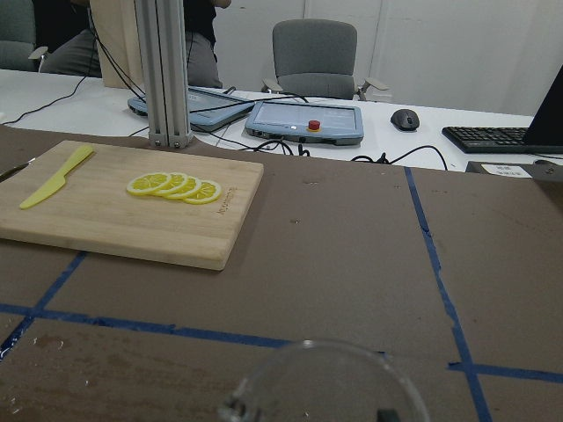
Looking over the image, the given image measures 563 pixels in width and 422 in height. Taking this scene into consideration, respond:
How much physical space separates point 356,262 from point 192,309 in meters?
0.192

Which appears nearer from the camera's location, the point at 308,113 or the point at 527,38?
the point at 308,113

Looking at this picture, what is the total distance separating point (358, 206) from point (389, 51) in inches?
83.31

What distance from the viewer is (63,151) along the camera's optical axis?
0.622 meters

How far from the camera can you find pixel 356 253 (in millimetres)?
483

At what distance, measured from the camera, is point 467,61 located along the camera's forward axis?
2.392 metres

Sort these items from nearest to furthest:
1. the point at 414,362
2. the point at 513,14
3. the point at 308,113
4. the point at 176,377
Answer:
the point at 176,377 → the point at 414,362 → the point at 308,113 → the point at 513,14

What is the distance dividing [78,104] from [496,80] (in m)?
2.303

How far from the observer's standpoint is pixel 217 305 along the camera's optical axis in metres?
0.400

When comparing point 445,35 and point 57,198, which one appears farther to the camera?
point 445,35

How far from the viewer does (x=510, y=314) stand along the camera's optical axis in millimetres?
414

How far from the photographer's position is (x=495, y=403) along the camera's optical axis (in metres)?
0.327

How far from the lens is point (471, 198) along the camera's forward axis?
2.011ft

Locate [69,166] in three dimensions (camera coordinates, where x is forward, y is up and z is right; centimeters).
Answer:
(57.5, 6.1, -30.2)

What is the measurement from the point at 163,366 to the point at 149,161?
0.355 meters

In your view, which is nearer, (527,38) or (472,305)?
(472,305)

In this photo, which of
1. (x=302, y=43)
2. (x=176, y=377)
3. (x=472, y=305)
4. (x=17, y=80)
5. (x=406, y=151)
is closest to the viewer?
(x=176, y=377)

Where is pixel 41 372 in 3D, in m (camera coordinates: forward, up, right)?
(0.326, -0.131, -0.194)

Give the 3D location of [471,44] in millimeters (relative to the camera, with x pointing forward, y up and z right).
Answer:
(2341, 954, 1091)

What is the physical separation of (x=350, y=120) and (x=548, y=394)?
0.836 m

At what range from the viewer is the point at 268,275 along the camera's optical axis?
1.445 feet

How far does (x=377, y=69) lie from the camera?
8.082ft

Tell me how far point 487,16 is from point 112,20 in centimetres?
202.0
